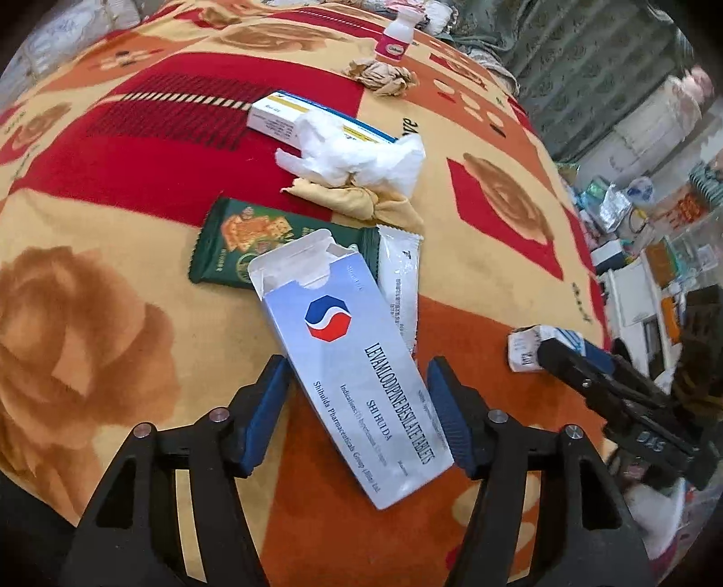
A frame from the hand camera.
Q: A curtain drawn sideways across the camera's view hides the dark green snack wrapper sooner than the beige crumpled paper wad. Was it drawn from the left or right?
A: left
Q: Is it true that the dark green snack wrapper is anywhere but the left half of the image?
A: no
